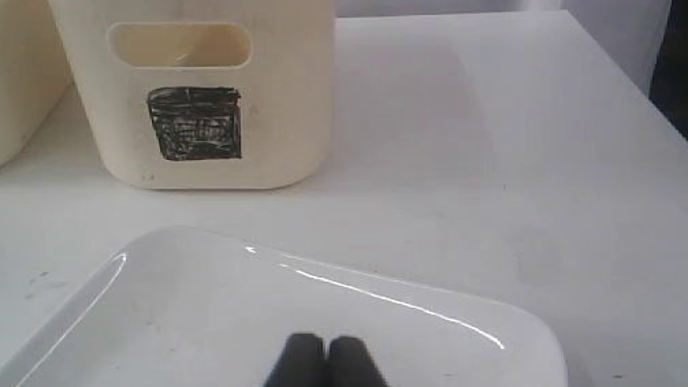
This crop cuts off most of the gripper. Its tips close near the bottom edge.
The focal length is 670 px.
Q1. lateral delta fingertips to the large white plate seen at (133, 382)
(A) right by 9.1 cm
(B) left by 9.1 cm
A1. B

Q2. wrist cam says up or down from the gripper's centerline for the large white plate seen at (133, 382)?
(A) up
(B) down
A2. B

Q3. The large white plate seen at (133, 382): how far in front of the fingers, along the direction the hand points?
(A) 17.8 cm
(B) 8.3 cm
(C) 38.0 cm
A3. A

